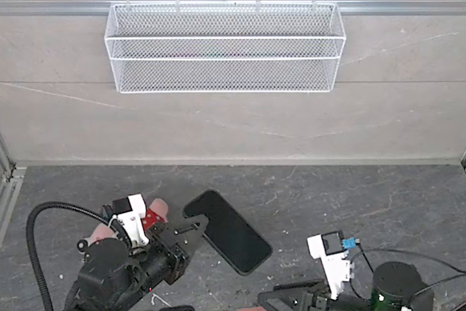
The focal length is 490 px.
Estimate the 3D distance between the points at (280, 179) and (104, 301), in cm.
68.6
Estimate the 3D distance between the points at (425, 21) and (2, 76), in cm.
90.5
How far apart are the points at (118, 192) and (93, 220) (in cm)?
45.4
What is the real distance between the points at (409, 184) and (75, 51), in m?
0.836
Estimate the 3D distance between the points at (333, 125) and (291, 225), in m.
0.274
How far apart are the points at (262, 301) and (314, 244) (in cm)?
11.1
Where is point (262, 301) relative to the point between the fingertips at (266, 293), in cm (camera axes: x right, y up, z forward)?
-0.9, -0.5, -3.4
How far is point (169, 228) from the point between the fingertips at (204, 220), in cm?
6.9
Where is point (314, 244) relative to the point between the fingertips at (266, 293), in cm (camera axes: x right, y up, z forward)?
6.3, 7.7, -4.7
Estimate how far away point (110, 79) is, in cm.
93.4
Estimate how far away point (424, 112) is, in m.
1.162
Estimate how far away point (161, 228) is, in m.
0.703
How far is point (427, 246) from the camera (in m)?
1.083
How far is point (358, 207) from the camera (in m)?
1.152
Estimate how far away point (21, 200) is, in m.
1.166
